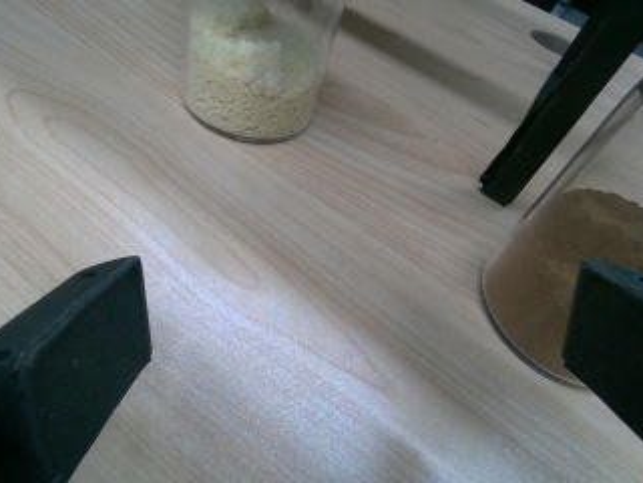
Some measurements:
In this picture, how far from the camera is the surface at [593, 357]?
Maybe 83 millimetres.

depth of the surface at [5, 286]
Roughly 115 millimetres.

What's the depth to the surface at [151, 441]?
It's about 100 millimetres away.

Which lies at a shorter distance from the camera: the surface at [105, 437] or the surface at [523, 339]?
That's the surface at [105, 437].

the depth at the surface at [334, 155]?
Depth: 189 millimetres.

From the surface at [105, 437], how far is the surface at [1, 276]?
About 55 millimetres, straight-line.

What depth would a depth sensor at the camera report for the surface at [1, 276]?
The camera is 116 millimetres from the surface at [1, 276].

